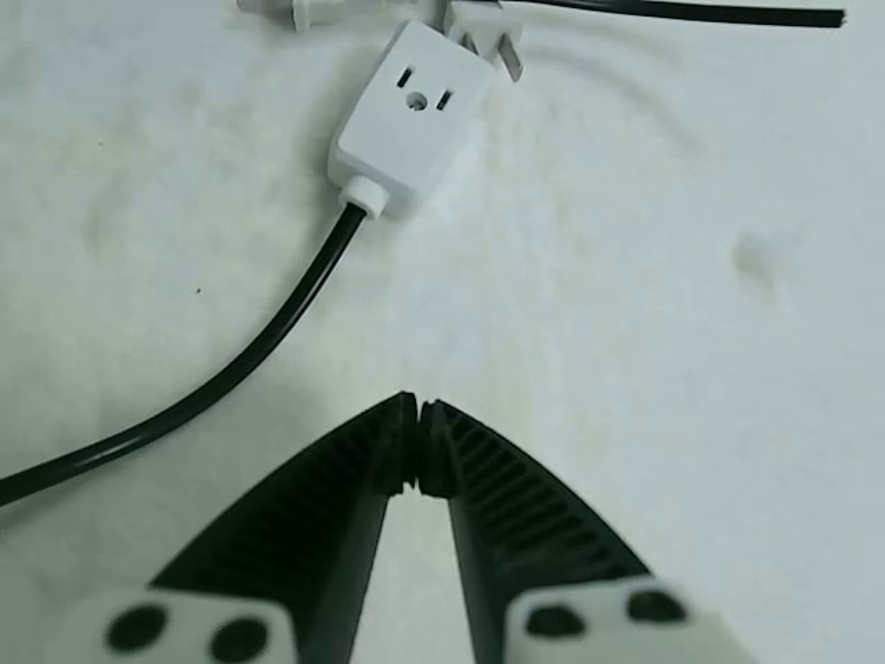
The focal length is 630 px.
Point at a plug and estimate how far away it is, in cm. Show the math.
Position in the image: (394, 145)
Opposite edges: (358, 98), (453, 154)
Apparent size = √((453 - 358)² + (154 - 98)²) = 110 px
Actual size ≈ 2.8 cm
Distance from the camera = focal length × actual size / apparent size = 630 × 2.8 / 110 = 16.0 cm
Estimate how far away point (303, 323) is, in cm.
16.1
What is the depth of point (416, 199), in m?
0.159
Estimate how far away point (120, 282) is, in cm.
15.2
